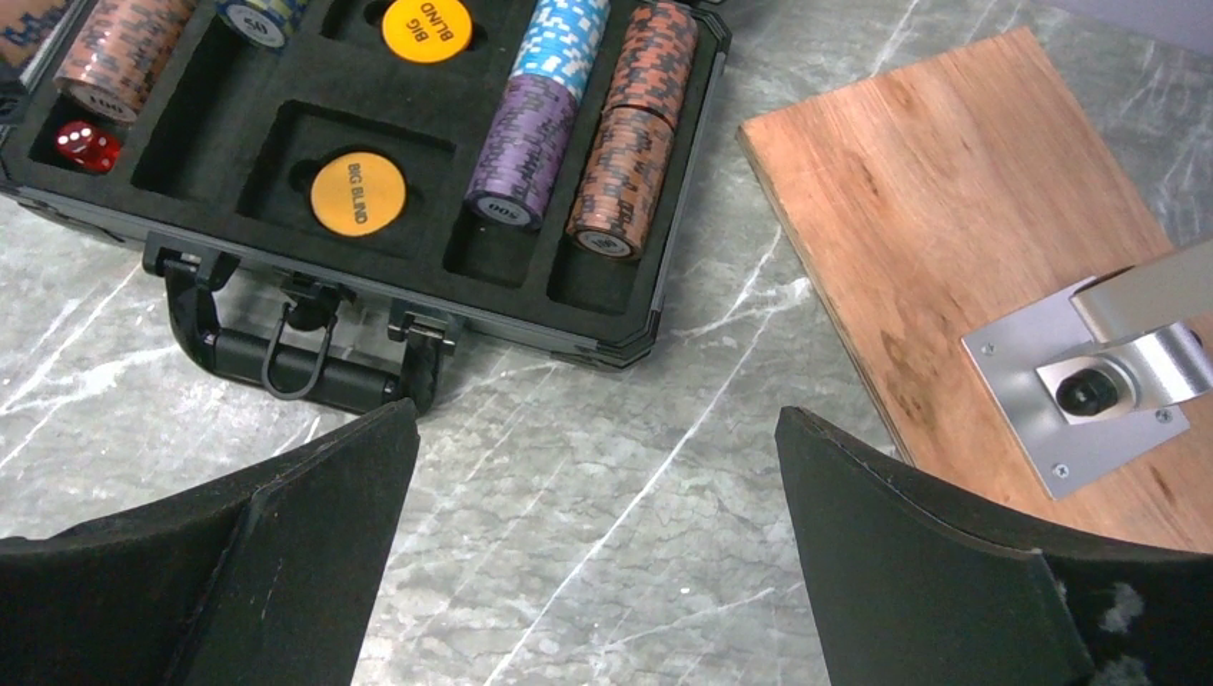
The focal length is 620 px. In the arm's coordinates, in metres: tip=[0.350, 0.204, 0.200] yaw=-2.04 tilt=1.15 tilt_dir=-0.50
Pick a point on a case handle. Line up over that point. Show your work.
Case handle: at (288, 366)
Where the gripper would land: (587, 474)
Error right in the picture ≈ -0.150 m
Error up in the picture ≈ 0.050 m
Picture right, in the arm's axes = (cos(yaw), sin(yaw)) = (cos(-2.04), sin(-2.04)) = (-0.452, -0.892)
Picture up, in the arm's axes = (-sin(yaw), cos(yaw)) = (0.892, -0.452)
Move = error right × picture right + error up × picture up = -0.150 × (-0.452, -0.892) + 0.050 × (0.892, -0.452) = (0.112, 0.111) m
New position = tip + move = (0.350, 0.204) + (0.112, 0.111) = (0.462, 0.315) m
Distance to move = √(0.112² + 0.111²) = 0.158 m
Lined up already (within 0.02 m)? 0.158 ≥ 0.02, so no
